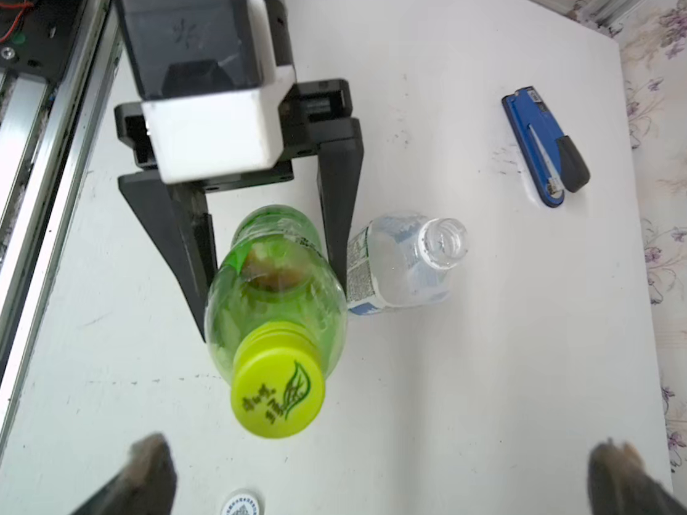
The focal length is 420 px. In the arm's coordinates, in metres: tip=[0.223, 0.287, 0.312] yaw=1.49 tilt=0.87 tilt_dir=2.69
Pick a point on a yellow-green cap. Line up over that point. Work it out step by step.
Yellow-green cap: at (276, 393)
Going straight down, the gripper lands at: (237, 402)
Offset right in the picture ≈ -0.016 m, after correcting for the viewing angle (in raw pixels, the point is right of the landing spot)
Offset up in the picture ≈ 0.014 m
Picture right, in the arm's axes = (cos(yaw), sin(yaw)) = (cos(1.49), sin(1.49)) = (0.081, 0.997)
Picture up, in the arm's axes = (-sin(yaw), cos(yaw)) = (-0.997, 0.081)
Move = offset right × picture right + offset up × picture up = -0.016 × (0.081, 0.997) + 0.014 × (-0.997, 0.081) = (-0.015, -0.015) m
Target = tip + move = (0.223, 0.287) + (-0.015, -0.015) = (0.208, 0.272) m
Length of the move = √((-0.015)² + (-0.015)²) = 0.021 m
Lined up to begin with (within 0.02 m)? 0.021 ≥ 0.02, so no
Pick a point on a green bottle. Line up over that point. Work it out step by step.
Green bottle: at (276, 316)
Going straight down, the gripper lands at: (237, 402)
Offset right in the picture ≈ -0.016 m, after correcting for the viewing angle (in raw pixels, the point is right of the landing spot)
Offset up in the picture ≈ 0.038 m
Picture right, in the arm's axes = (cos(yaw), sin(yaw)) = (cos(1.49), sin(1.49)) = (0.081, 0.997)
Picture up, in the arm's axes = (-sin(yaw), cos(yaw)) = (-0.997, 0.081)
Move = offset right × picture right + offset up × picture up = -0.016 × (0.081, 0.997) + 0.038 × (-0.997, 0.081) = (-0.039, -0.013) m
Target = tip + move = (0.223, 0.287) + (-0.039, -0.013) = (0.184, 0.274) m
Length of the move = √((-0.039)² + (-0.013)²) = 0.041 m
Lined up to begin with (within 0.02 m)? 0.041 ≥ 0.02, so no
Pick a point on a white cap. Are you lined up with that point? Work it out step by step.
White cap: at (239, 511)
Going straight down, the gripper lands at: (237, 402)
Offset right in the picture ≈ 0.010 m
Offset up in the picture ≈ -0.077 m
Picture right, in the arm's axes = (cos(yaw), sin(yaw)) = (cos(1.49), sin(1.49)) = (0.081, 0.997)
Picture up, in the arm's axes = (-sin(yaw), cos(yaw)) = (-0.997, 0.081)
Move = offset right × picture right + offset up × picture up = 0.010 × (0.081, 0.997) + (-0.077) × (-0.997, 0.081) = (0.078, 0.004) m
Target = tip + move = (0.223, 0.287) + (0.078, 0.004) = (0.301, 0.291) m
Length of the move = √(0.078² + 0.004²) = 0.078 m
Lined up (within 0.02 m)? 0.078 ≥ 0.02, so no
